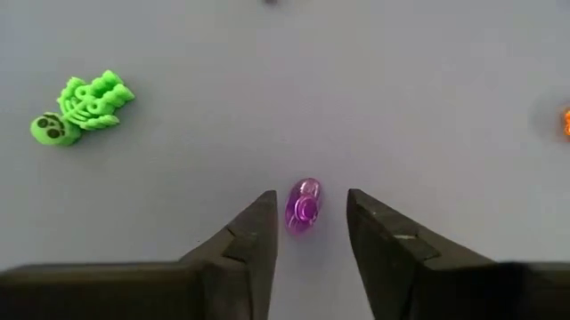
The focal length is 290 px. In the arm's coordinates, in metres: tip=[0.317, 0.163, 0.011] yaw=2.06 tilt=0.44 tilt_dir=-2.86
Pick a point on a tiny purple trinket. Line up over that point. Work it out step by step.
Tiny purple trinket: at (303, 206)
Going straight down, the gripper lands at: (307, 205)
Offset right in the picture ≈ -0.002 m
Offset up in the picture ≈ 0.000 m
Picture right, in the arm's axes = (cos(yaw), sin(yaw)) = (cos(2.06), sin(2.06)) = (-0.470, 0.883)
Picture up, in the arm's axes = (-sin(yaw), cos(yaw)) = (-0.883, -0.470)
Move = offset right × picture right + offset up × picture up = -0.002 × (-0.470, 0.883) + 0.000 × (-0.883, -0.470) = (0.001, -0.002) m
Goal = tip + move = (0.317, 0.163) + (0.001, -0.002) = (0.318, 0.161) m
Distance to move = √(0.001² + (-0.002)²) = 0.002 m
Lined up before the move (within 0.02 m)? 0.002 < 0.02, so yes
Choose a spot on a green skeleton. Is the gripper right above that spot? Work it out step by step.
Green skeleton: at (80, 108)
Going straight down, the gripper lands at: (307, 205)
Offset right in the picture ≈ -0.085 m
Offset up in the picture ≈ 0.038 m
Picture right, in the arm's axes = (cos(yaw), sin(yaw)) = (cos(2.06), sin(2.06)) = (-0.470, 0.883)
Picture up, in the arm's axes = (-sin(yaw), cos(yaw)) = (-0.883, -0.470)
Move = offset right × picture right + offset up × picture up = -0.085 × (-0.470, 0.883) + 0.038 × (-0.883, -0.470) = (0.006, -0.093) m
Goal = tip + move = (0.317, 0.163) + (0.006, -0.093) = (0.323, 0.070) m
Distance to move = √(0.006² + (-0.093)²) = 0.093 m
Lined up (within 0.02 m)? 0.093 ≥ 0.02, so no
